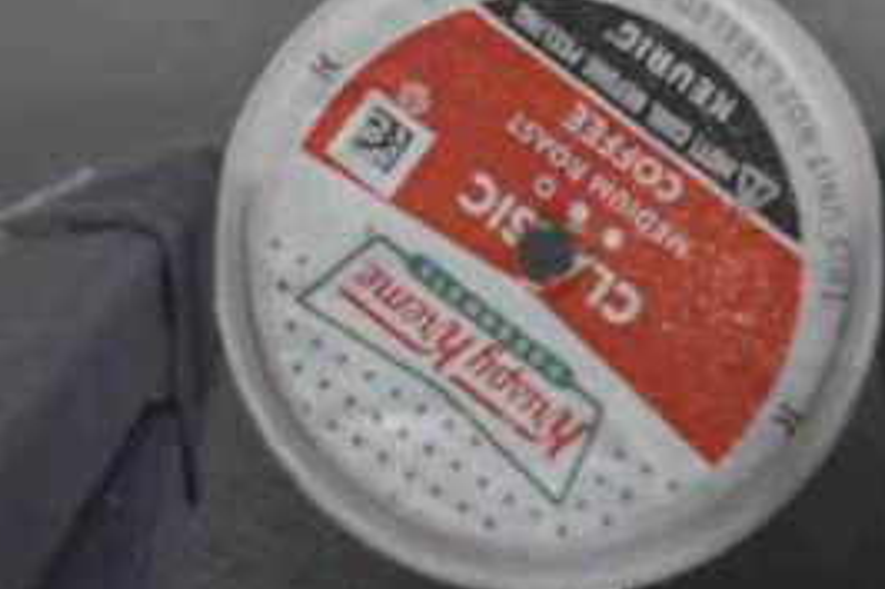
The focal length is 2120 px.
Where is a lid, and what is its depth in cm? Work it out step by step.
Pixel: (553, 231)
Edge pixels: (217, 257), (880, 257)
Size in pixels = 880 - 217 = 663 px
Real size: about 3.8 cm
Depth = focal length * real size / size in pixels = 2120 * 3.8 / 663 = 12.2 cm
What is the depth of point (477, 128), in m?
0.12
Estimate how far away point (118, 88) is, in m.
0.45
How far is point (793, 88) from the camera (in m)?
0.12
